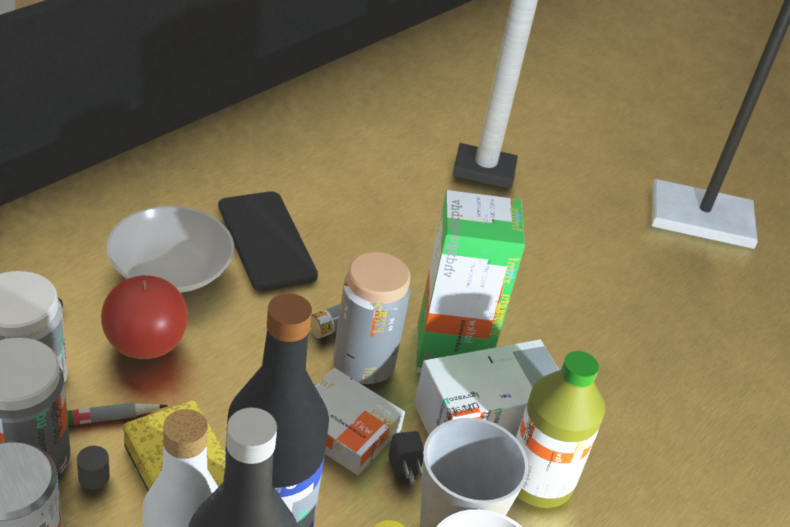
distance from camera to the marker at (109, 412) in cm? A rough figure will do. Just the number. 104
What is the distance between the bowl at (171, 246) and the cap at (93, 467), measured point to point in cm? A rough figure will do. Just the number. 32
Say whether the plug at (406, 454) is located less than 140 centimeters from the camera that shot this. Yes.
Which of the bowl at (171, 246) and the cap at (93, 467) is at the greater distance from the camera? bowl
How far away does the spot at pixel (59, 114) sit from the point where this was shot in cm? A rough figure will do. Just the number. 137
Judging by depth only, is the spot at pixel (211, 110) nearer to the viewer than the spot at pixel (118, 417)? No.
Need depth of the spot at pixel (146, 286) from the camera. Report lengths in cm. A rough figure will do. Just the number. 108
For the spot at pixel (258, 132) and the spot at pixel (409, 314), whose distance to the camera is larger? spot at pixel (258, 132)
